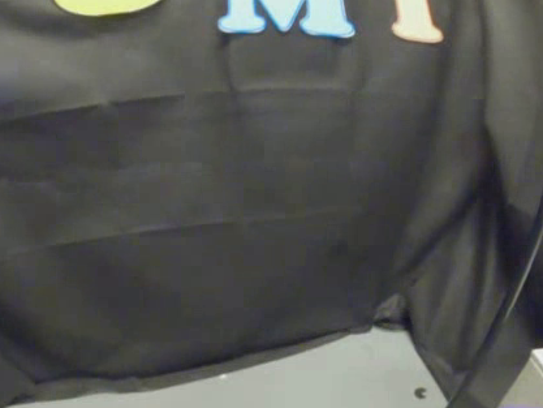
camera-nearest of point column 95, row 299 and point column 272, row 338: point column 95, row 299
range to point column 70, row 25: 29.5 inches
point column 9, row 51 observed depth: 28.3 inches
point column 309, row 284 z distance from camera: 43.1 inches
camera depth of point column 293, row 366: 43.7 inches
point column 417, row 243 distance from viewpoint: 45.3 inches
